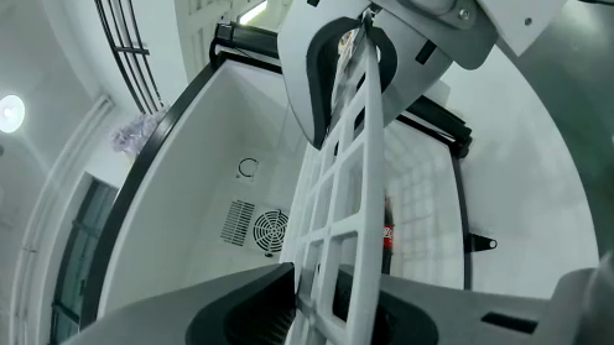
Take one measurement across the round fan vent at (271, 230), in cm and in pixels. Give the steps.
Physical span ≈ 8.2 cm
Endpoints: (271, 210), (271, 251)
Span in pixels = 251 − 210 = 41 px
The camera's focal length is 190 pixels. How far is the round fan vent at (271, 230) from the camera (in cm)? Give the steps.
Depth = focal length × physical span / span in pixels = 190 × 8.2 / 41 = 38.0 cm
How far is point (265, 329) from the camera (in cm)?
6.3
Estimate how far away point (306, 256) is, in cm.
10.2
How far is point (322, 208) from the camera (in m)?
0.109
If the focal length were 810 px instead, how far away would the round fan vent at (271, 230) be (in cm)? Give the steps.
Depth = focal length × physical span / span in pixels = 810 × 8.2 / 41 = 162.0 cm
